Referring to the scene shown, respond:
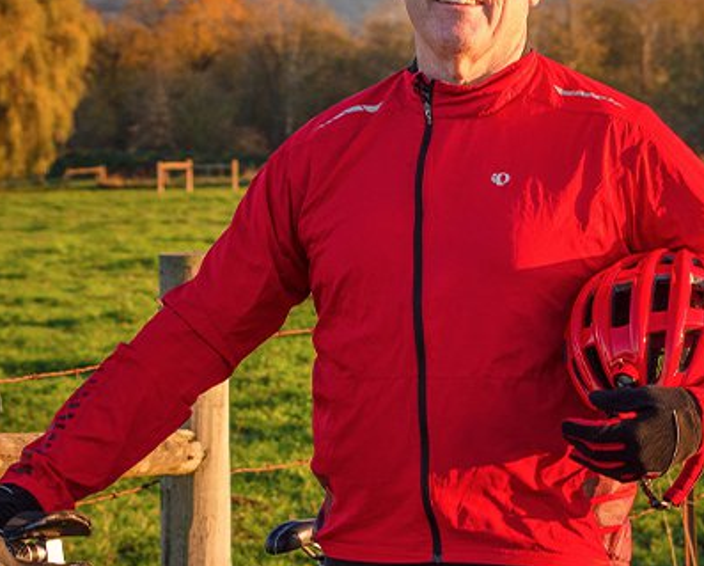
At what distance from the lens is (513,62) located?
8.85 ft

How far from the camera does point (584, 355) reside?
246 centimetres

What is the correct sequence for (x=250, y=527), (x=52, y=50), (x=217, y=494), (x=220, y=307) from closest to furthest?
1. (x=220, y=307)
2. (x=217, y=494)
3. (x=250, y=527)
4. (x=52, y=50)

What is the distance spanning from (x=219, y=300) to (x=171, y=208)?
32.1 m

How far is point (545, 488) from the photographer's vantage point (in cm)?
256

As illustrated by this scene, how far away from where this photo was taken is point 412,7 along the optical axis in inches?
108

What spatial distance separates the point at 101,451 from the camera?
277cm

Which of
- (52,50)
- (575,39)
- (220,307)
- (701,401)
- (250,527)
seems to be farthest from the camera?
(575,39)

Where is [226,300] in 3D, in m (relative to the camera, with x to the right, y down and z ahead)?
(-0.24, 0.03, 2.90)

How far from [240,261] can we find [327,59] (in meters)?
68.1

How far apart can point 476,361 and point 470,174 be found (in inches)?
12.9

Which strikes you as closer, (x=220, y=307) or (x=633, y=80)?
(x=220, y=307)

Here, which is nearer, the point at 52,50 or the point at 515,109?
the point at 515,109

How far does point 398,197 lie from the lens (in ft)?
8.69

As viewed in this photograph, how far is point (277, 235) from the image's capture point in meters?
2.89

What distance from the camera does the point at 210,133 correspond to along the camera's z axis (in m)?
64.7

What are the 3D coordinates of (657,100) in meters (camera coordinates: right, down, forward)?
(13.64, -8.18, 66.21)

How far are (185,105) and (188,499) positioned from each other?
62377mm

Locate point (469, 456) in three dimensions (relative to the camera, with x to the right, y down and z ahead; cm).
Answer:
(20, 29, 255)

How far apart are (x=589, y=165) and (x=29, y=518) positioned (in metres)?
1.09

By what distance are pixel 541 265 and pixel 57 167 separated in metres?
55.3

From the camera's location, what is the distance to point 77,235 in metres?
28.3

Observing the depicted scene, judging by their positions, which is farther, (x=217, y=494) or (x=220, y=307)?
(x=217, y=494)
